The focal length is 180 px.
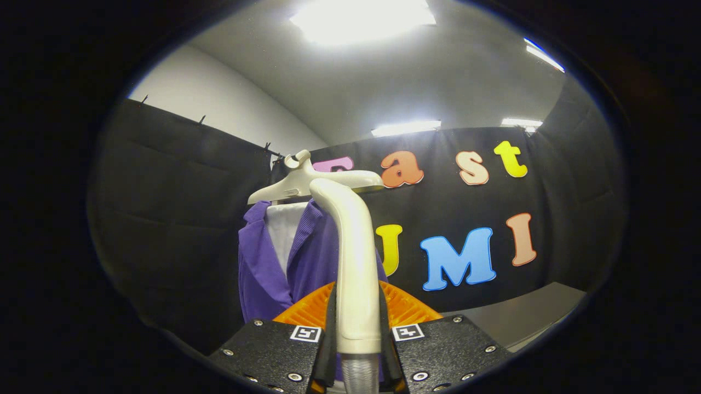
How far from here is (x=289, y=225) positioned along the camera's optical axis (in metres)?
0.352

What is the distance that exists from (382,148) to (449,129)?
1.519 feet

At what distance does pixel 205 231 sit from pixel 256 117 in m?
1.839

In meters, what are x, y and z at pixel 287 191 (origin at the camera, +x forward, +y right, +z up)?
(0.401, -0.164, 0.035)

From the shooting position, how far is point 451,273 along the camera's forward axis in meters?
0.669

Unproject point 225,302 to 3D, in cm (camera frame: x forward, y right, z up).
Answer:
(58.2, -65.9, -56.9)

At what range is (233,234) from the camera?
0.793 m

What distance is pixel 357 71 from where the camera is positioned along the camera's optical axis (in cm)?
168.3

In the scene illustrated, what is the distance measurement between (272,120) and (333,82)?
1034 mm

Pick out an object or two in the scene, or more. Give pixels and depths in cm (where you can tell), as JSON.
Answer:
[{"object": "purple garment", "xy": [263, 262], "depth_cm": 31.0}, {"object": "garment steamer", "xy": [353, 257], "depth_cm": 12.7}, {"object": "cream hanger", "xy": [298, 183]}]

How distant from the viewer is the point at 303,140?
2741 mm

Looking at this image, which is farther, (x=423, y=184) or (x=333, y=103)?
(x=333, y=103)

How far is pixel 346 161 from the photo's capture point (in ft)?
3.497

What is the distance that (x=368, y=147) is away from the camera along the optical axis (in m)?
1.081

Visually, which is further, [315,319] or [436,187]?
[436,187]

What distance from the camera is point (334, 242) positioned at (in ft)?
0.990

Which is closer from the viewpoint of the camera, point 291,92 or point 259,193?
point 259,193

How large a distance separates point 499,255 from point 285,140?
8.874ft
